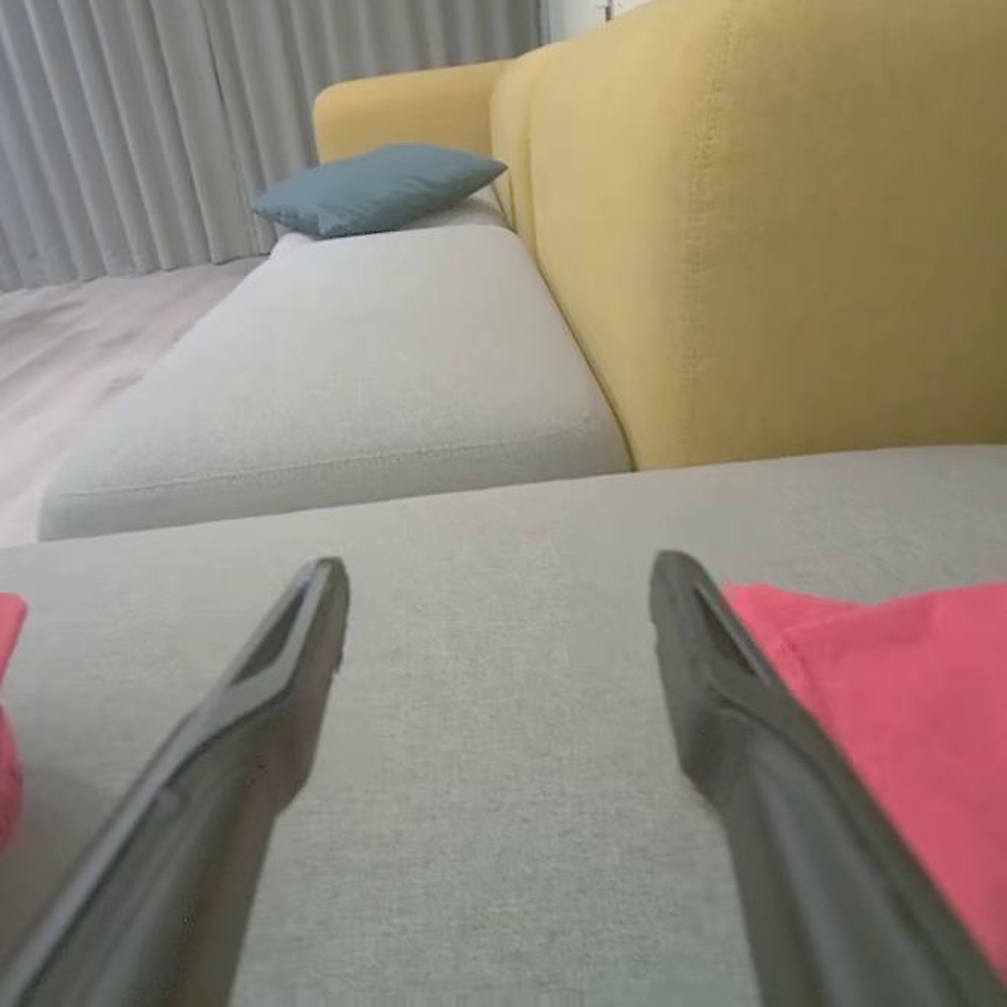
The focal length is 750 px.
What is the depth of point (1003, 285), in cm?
55.0
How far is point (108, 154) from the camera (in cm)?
340.1
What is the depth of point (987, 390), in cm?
59.5
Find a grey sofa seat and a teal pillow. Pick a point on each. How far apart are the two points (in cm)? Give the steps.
Grey sofa seat: at (497, 867), depth ≈ 25.0 cm
Teal pillow: at (375, 189), depth ≈ 164.1 cm
Offset across the image ≈ 87.8 cm
Depth offset = 164.1 - 25.0 = 139.1 cm
Total distance = √(offset across the image² + depth offset²) = √(87.8² + 139.1²) = 164.5 cm
